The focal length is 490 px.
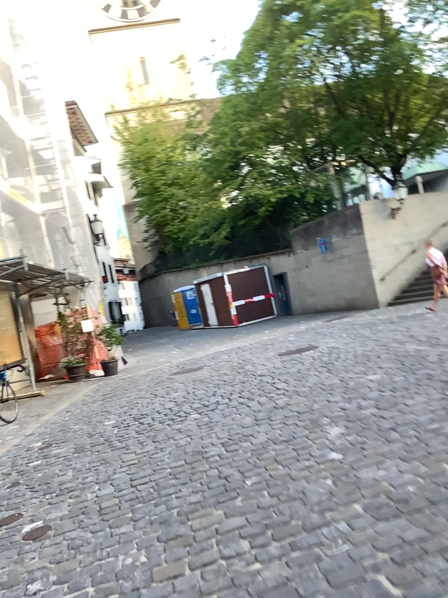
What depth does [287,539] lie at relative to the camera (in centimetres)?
251

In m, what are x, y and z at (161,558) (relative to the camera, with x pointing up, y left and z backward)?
(-1.41, 0.33, -2.63)

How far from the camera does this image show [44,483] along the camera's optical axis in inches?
168

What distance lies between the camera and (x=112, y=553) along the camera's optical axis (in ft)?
9.18

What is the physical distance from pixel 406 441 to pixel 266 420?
1.55 metres

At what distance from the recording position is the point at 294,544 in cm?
245

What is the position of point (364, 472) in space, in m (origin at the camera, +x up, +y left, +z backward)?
(-1.13, -0.89, -3.12)

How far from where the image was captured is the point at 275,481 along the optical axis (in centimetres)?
327

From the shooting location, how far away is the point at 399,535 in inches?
92.1

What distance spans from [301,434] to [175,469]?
1.07m

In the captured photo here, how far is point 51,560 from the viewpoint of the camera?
2.87 meters

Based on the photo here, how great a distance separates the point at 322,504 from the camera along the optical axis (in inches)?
110

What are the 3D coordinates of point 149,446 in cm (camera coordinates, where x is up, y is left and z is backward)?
(-145, 70, -469)

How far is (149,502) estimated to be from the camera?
3.40 m
